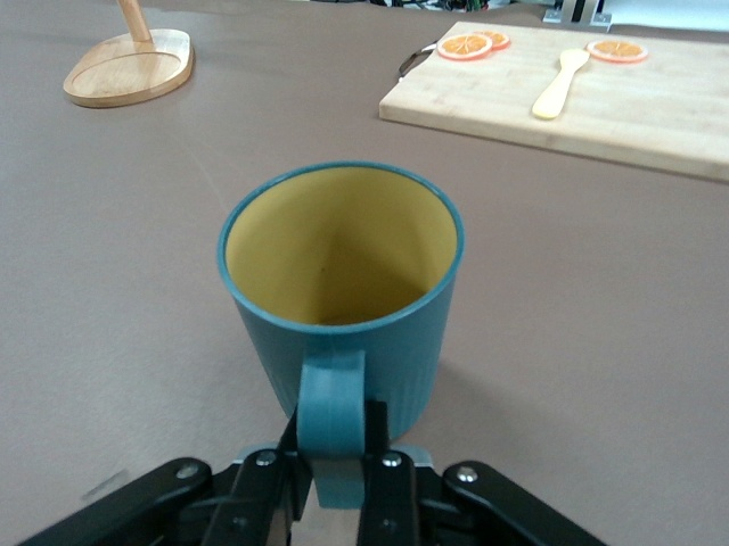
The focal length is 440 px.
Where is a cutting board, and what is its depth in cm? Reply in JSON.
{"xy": [654, 113], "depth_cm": 36.6}
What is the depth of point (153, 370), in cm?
23.6
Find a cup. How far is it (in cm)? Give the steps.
Location: (340, 255)
Opposite edges: (306, 168), (416, 420)
Apparent size = sqrt((416 - 306)^2 + (420 - 168)^2) = 275 px
Physical size ≈ 11.1 cm
Depth = focal length * physical size / apparent size = 440 * 11.1 / 275 = 17.8 cm
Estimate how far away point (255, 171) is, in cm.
36.5
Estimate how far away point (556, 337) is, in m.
0.24
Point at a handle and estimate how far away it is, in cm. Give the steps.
Location: (330, 410)
Opposite edges: (297, 429), (363, 429)
Apparent size = 363 - 297 = 66 px
Physical size ≈ 1.7 cm
Depth = focal length * physical size / apparent size = 440 * 1.7 / 66 = 11.3 cm
